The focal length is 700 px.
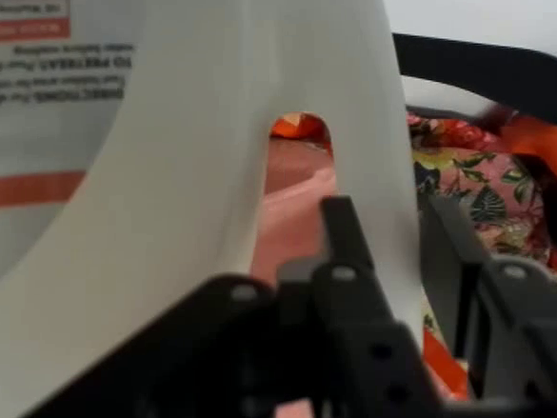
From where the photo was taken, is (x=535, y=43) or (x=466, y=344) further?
(x=535, y=43)

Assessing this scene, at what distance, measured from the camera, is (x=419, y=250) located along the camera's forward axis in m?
0.17

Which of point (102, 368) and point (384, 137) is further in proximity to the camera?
point (384, 137)

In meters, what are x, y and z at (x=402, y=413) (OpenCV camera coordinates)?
(0.015, 0.025, 0.087)

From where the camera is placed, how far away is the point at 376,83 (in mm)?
180

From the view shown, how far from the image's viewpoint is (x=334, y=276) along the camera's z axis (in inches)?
5.08

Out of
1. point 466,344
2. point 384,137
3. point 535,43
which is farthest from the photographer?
point 535,43

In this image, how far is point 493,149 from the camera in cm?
46.9

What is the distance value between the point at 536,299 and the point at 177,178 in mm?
84

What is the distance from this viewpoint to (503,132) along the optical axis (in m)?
0.47

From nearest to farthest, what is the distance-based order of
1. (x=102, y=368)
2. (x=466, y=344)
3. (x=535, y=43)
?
(x=102, y=368), (x=466, y=344), (x=535, y=43)

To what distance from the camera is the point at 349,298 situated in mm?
120

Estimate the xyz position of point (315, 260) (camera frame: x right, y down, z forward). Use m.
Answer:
(0.008, 0.010, 0.145)

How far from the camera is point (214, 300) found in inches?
4.68

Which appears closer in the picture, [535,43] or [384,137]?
[384,137]

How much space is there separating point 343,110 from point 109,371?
99 millimetres

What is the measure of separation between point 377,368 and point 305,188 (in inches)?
12.15

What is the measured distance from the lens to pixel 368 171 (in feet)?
0.57

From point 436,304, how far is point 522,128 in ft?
1.09

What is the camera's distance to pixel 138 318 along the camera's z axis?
0.528ft

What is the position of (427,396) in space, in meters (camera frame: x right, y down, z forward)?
(0.019, 0.024, 0.092)

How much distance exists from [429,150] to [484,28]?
0.303ft
